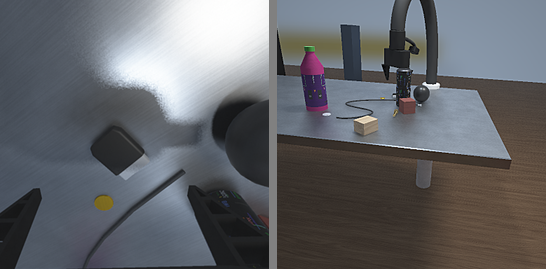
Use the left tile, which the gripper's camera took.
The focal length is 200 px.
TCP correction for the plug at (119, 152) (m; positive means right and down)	(0.005, -0.004)
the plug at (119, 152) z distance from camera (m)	0.183
